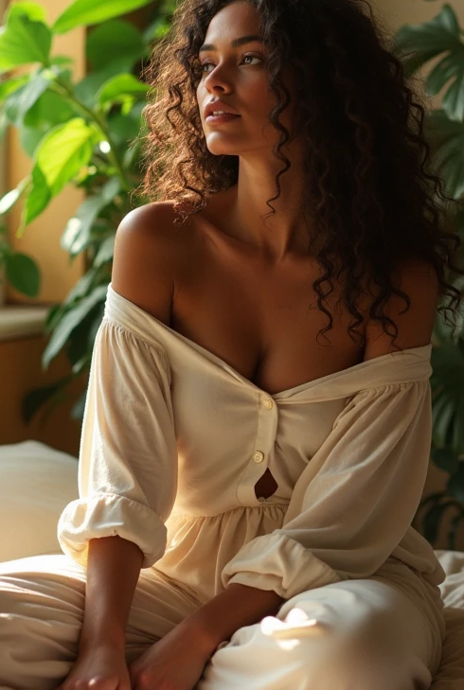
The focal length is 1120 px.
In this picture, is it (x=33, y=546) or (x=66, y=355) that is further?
(x=66, y=355)

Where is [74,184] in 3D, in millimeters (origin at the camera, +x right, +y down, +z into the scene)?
(-397, -406, 2819)

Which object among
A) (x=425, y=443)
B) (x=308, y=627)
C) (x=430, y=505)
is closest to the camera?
(x=308, y=627)

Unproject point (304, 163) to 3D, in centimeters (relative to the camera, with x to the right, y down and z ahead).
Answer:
(11, -27, 167)

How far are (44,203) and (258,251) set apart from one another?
2.88ft

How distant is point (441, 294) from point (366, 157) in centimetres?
25

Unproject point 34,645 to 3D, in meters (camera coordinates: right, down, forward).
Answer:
(-0.25, 0.38, 1.43)

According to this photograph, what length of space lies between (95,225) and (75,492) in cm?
79

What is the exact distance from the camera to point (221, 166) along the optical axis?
186 cm

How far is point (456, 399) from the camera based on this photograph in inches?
91.7

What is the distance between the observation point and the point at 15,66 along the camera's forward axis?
2.57 metres

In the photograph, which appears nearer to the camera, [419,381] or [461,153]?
[419,381]

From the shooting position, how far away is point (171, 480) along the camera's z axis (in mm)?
1626

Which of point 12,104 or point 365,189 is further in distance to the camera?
point 12,104

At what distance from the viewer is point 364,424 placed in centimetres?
161

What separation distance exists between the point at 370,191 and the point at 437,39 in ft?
2.64

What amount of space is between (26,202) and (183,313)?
2.86 ft

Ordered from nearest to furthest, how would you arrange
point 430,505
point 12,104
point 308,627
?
point 308,627, point 12,104, point 430,505

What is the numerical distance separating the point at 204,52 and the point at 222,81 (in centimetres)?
9

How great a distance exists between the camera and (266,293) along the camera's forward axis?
1717 millimetres

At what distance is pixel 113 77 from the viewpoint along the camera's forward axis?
2.67m

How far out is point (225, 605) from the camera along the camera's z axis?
4.95ft

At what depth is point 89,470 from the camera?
1.66 m
